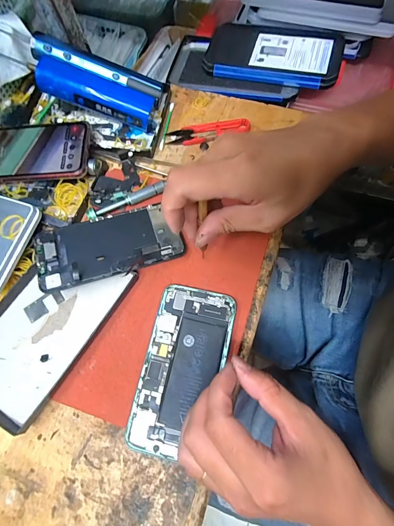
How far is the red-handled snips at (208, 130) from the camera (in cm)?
37.1
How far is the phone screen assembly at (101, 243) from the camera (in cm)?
31.1
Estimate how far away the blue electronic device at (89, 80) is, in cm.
36.0
